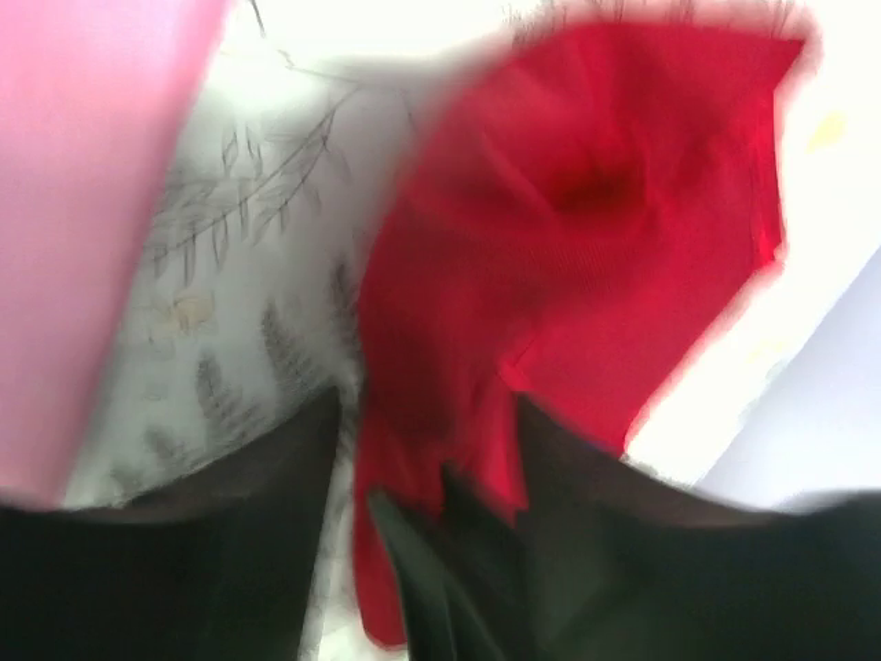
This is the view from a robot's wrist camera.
**Do I correct left or right to get aligned with the red napkin at (585, 210)?
Options: right | left**
right

**Do I correct left or right to get aligned with the larger pink cloth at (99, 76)?
Options: left | right**
left

**If the gripper moves 7 cm in the direction it points, is it still short of the red napkin at (585, 210), or not?
Options: No | Yes**
No

